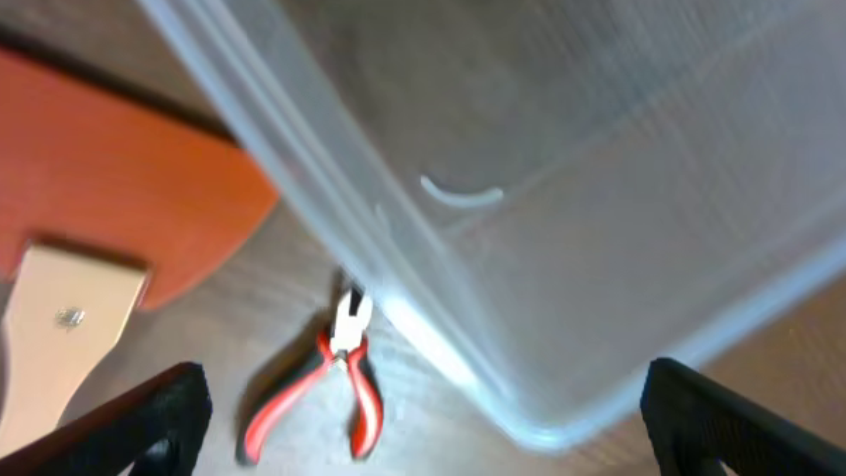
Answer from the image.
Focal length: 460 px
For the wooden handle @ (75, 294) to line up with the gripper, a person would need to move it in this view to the right.
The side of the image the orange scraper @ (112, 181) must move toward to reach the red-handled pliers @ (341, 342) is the right.
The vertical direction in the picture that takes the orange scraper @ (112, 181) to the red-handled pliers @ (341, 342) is down.
